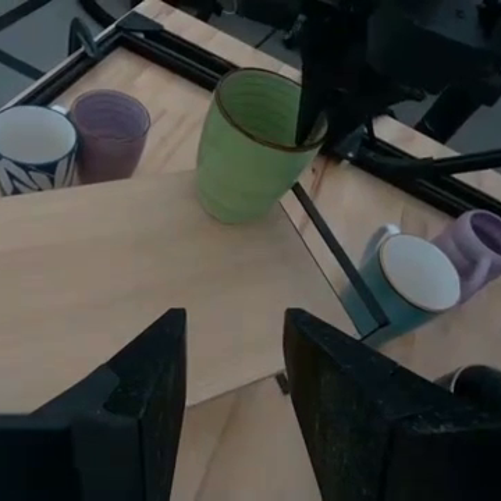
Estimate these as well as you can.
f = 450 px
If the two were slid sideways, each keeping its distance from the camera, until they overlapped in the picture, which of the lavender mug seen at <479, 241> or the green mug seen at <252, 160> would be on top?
the green mug
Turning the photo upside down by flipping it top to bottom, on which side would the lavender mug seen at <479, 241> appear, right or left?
right
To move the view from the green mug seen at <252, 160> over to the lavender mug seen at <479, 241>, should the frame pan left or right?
right
